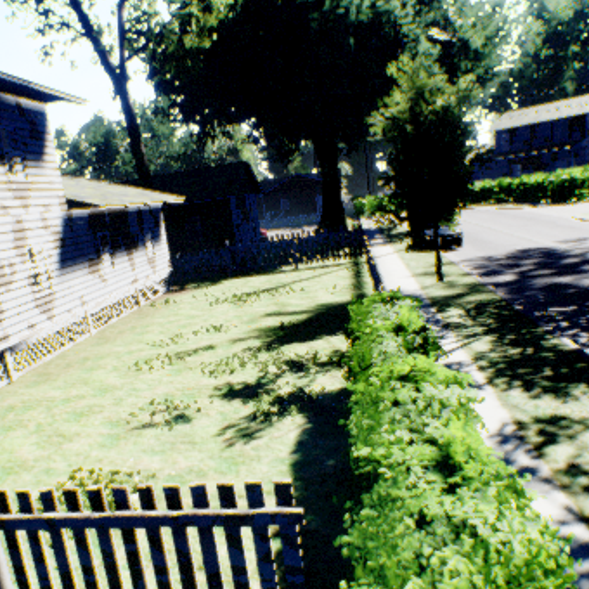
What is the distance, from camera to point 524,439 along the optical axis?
813cm

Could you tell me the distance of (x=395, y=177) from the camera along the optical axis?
1881 cm

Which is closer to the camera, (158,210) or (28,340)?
(28,340)

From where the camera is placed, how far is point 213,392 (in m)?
11.9

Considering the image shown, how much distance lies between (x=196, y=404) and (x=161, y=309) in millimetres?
12793

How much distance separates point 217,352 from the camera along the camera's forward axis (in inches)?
597

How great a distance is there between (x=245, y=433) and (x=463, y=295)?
10.7 metres

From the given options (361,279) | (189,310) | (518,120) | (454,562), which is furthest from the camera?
(518,120)

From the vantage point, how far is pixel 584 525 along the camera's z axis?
6067 millimetres

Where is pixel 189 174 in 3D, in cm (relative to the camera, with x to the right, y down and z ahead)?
(-755, -840, 3917)

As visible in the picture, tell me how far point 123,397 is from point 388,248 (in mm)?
23512

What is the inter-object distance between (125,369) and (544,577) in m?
13.0

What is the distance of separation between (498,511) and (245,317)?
15909 mm

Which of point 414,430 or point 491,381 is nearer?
point 414,430

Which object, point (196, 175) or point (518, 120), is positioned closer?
point (196, 175)

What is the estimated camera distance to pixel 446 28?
1857 inches

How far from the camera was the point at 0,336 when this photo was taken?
1426 cm

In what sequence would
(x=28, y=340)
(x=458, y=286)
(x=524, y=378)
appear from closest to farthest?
1. (x=524, y=378)
2. (x=28, y=340)
3. (x=458, y=286)

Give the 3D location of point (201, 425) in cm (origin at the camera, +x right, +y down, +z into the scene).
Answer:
(-176, 246, 1009)

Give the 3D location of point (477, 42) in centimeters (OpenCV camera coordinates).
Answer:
(1332, -1861, 4455)

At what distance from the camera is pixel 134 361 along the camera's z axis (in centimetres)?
1531

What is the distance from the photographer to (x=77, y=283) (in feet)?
61.8

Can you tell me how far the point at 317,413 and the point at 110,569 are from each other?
5.68m
